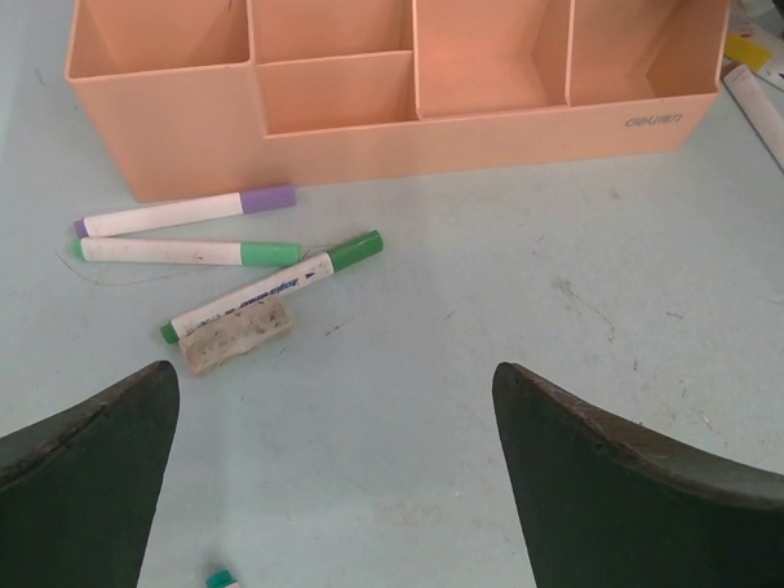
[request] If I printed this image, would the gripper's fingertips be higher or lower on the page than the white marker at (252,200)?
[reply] In the image, the gripper's fingertips appear lower than the white marker at (252,200).
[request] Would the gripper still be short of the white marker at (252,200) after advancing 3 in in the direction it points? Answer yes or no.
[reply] yes
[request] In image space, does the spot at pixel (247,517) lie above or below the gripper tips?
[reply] The spot at pixel (247,517) appears below the gripper tips in the image.
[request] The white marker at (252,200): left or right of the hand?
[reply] Hmm, left.
